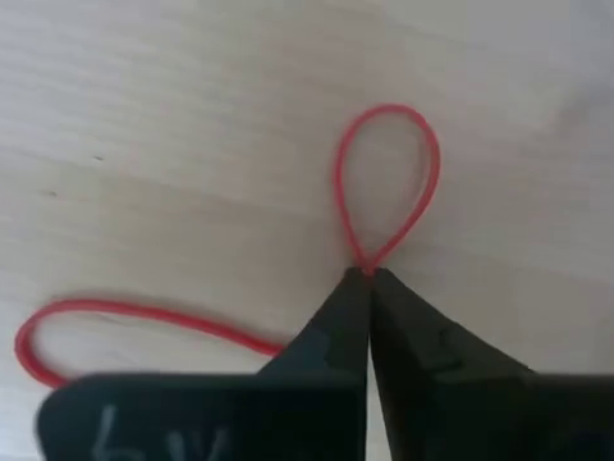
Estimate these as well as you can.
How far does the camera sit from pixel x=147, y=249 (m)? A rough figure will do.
0.09m
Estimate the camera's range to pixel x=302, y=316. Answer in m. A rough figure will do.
0.09m
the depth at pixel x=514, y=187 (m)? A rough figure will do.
0.08m
